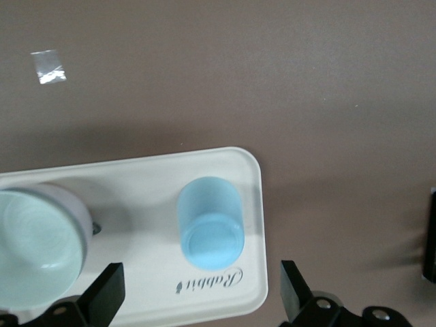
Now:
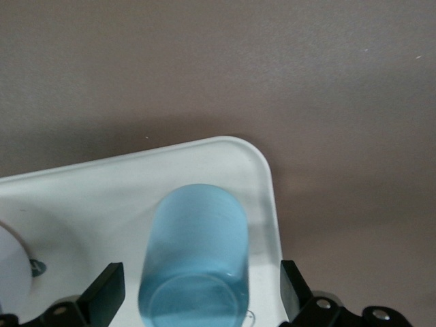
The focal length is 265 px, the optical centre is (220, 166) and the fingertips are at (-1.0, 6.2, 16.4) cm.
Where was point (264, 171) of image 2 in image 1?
[256, 171]
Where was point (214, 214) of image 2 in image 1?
[225, 195]
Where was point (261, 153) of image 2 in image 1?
[255, 159]
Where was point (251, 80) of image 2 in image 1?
[251, 112]
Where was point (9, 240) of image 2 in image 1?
[81, 205]
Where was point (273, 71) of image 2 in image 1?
[266, 108]
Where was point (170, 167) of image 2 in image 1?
[194, 164]
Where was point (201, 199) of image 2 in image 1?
[214, 185]
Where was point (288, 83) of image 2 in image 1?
[275, 115]
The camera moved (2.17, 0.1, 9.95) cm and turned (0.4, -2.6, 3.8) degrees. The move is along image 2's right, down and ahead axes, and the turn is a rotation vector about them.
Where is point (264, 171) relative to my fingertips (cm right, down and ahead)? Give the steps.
Match in image 1: (256, 171)
Lens distortion: small
Without the rotation = (256, 171) rotated by (-0.4, 2.6, -3.8) degrees = (269, 170)
Parallax in x = 269 − 264 = 5 px, too small to triangulate
Estimated depth ≈ 19.9 cm
Right of the camera = (x − centre x) × depth ÷ focal length = (264 − 220) × 19.9 ÷ 265 = 3.3 cm
Down from the camera = (y − centre y) × depth ÷ focal length = (171 − 166) × 19.9 ÷ 265 = 0.4 cm
From the fingertips = (right, down, depth) − fingertips = (3.3, 0.4, 19.9) − (-1.0, 6.2, 16.4) = (4.3, -5.8, 3.5) cm
Between the fingers? no
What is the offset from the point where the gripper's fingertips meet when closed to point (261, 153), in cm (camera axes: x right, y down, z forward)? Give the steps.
Match in image 1: (255, 159)
Lens distortion: small
Without the rotation = (255, 159) rotated by (-0.4, 2.6, -3.8) degrees = (267, 158)
Parallax in x = 267 − 261 = 6 px, too small to triangulate
Estimated depth ≈ 19.5 cm
Right of the camera = (x − centre x) × depth ÷ focal length = (261 − 220) × 19.5 ÷ 265 = 3.0 cm
Down from the camera = (y − centre y) × depth ÷ focal length = (153 − 166) × 19.5 ÷ 265 = -1.0 cm
From the fingertips = (right, down, depth) − fingertips = (3.0, -1.0, 19.5) − (-1.0, 6.2, 16.4) = (4.0, -7.2, 3.1) cm
Between the fingers? no
